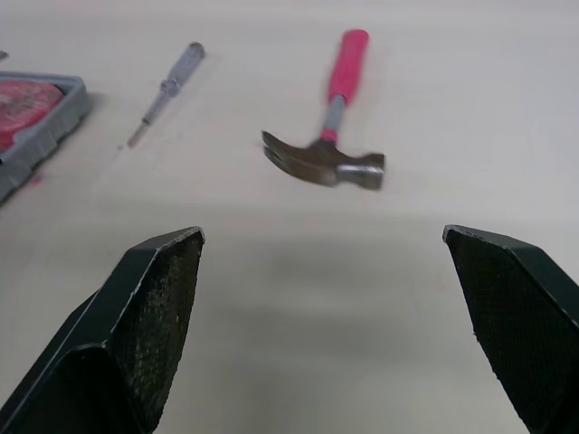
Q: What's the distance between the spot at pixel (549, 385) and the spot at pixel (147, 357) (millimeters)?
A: 73
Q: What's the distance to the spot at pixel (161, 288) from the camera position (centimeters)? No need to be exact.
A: 7
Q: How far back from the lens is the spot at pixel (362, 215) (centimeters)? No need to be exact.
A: 17
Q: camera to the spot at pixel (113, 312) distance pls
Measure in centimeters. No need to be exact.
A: 6
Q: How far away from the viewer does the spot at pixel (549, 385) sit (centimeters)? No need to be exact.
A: 6
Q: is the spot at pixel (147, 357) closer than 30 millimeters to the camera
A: No
